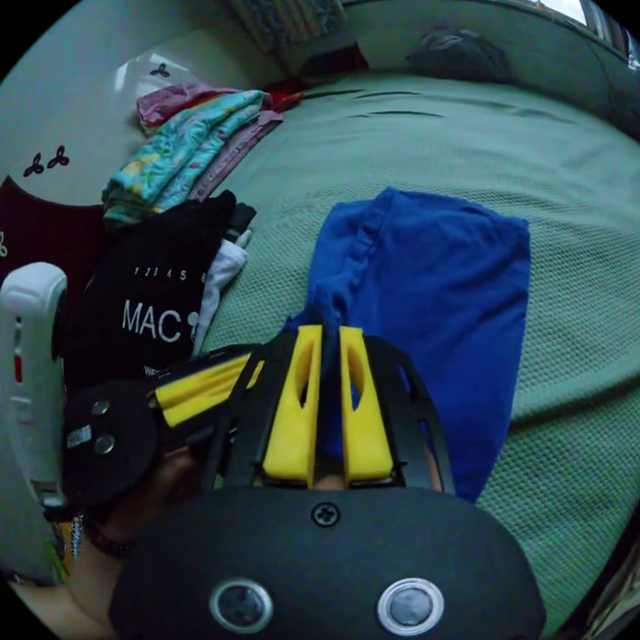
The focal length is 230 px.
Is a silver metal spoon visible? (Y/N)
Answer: N
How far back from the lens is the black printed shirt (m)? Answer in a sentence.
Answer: The camera depth at the black printed shirt is 0.300 m.
